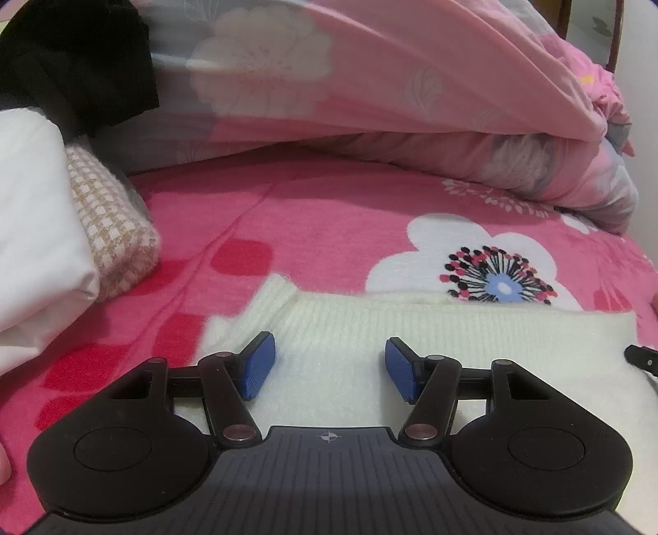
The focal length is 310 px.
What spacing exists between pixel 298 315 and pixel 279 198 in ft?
0.555

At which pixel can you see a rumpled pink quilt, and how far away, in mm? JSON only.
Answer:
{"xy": [411, 103], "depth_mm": 269}

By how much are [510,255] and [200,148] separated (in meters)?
0.361

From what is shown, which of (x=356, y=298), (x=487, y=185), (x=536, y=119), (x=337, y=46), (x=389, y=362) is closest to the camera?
(x=389, y=362)

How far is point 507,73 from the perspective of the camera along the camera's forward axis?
0.228 metres

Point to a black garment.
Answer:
(74, 61)

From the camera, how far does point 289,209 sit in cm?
29.0

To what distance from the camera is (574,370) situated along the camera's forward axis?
0.149 m

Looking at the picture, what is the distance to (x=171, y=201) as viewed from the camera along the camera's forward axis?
27.3cm

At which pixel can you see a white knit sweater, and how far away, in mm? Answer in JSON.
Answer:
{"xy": [452, 341], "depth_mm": 161}

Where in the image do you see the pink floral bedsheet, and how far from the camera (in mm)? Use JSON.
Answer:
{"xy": [287, 230], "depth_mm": 266}

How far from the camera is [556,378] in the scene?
0.144 meters

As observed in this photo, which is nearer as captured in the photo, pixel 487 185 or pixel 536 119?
pixel 536 119

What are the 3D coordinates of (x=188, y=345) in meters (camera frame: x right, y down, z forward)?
(-0.084, 0.044, 0.164)

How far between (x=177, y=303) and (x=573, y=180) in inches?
23.46

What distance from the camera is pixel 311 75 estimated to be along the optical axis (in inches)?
9.15

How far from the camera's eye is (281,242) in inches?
9.96

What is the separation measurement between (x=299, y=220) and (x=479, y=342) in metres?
0.187

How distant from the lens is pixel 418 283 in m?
0.242

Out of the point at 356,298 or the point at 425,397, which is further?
the point at 356,298

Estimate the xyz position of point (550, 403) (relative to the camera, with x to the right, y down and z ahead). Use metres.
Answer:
(0.059, 0.036, 0.062)

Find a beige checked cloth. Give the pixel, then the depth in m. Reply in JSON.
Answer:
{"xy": [107, 230], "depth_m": 0.160}
